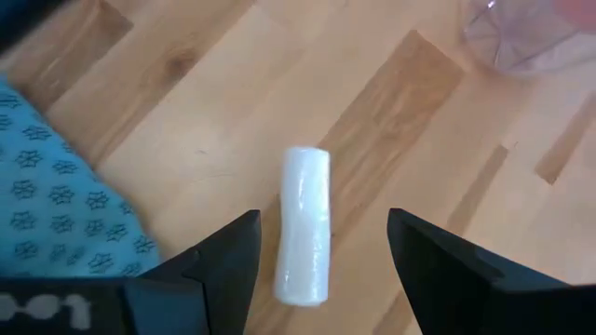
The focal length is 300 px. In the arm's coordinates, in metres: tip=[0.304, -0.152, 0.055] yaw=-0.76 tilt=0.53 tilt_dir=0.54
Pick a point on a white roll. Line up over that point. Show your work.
White roll: pixel (304, 226)
Going straight down, the gripper lands at: (304, 222)
Error right in the picture ≈ -0.001 m
Error up in the picture ≈ -0.002 m
Picture right, in the arm's axes = (cos(yaw), sin(yaw)) = (cos(-0.76), sin(-0.76)) = (0.725, -0.689)
Picture up, in the arm's axes = (-sin(yaw), cos(yaw)) = (0.689, 0.725)
Move = error right · picture right + error up · picture up = -0.001 · (0.725, -0.689) + (-0.002) · (0.689, 0.725) = (-0.002, -0.001) m
Goal = tip + move = (0.304, -0.152) + (-0.002, -0.001) = (0.302, -0.153) m
Length of the move = √((-0.002)² + (-0.001)²) = 0.002 m
Lined up before moving (within 0.02 m)? 0.002 < 0.02, so yes
